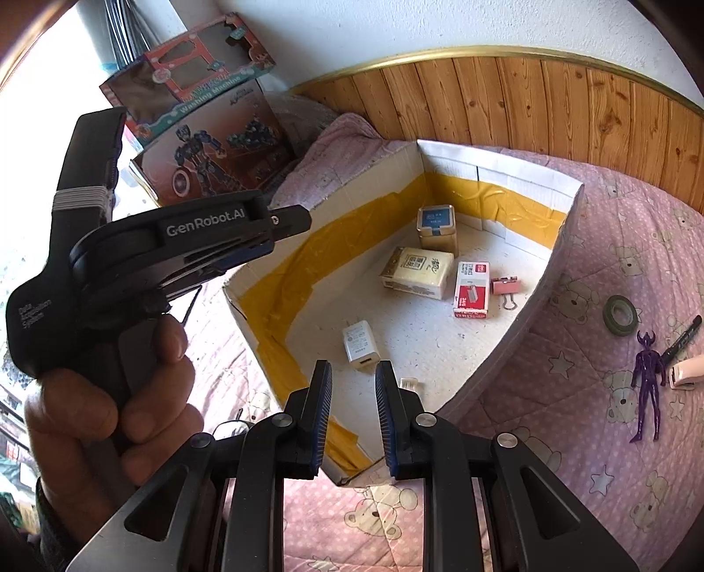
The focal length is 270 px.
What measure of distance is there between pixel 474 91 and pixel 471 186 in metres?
0.313

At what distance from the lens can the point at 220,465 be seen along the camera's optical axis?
2.45 inches

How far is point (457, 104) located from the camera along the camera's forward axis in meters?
0.437

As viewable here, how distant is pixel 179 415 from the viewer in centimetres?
9.9

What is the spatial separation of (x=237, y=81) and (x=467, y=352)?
845 mm

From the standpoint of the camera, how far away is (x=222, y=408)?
12.11 inches

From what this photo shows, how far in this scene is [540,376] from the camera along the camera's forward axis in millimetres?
200

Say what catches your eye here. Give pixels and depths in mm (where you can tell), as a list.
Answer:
- tissue pack (418, 266): 299 mm
- black marker (682, 337)
- white charger (361, 343): 272 mm
- pink binder clip (506, 286): 261 mm
- white cardboard box (559, 260)
- red staple box (473, 288): 267 mm

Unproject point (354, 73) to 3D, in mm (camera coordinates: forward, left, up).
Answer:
(499, -6, 558)

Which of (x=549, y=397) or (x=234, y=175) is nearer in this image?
(x=549, y=397)

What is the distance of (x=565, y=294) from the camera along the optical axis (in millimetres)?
232

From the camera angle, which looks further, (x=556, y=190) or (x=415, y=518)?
(x=556, y=190)

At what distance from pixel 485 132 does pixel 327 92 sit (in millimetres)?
443

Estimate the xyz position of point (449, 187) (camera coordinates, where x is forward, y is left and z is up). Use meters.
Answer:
(0.323, -0.130, 0.147)

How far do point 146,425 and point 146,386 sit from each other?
0.018 meters

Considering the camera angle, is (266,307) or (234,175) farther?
(234,175)

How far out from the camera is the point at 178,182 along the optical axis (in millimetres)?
520

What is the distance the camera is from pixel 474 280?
273 mm
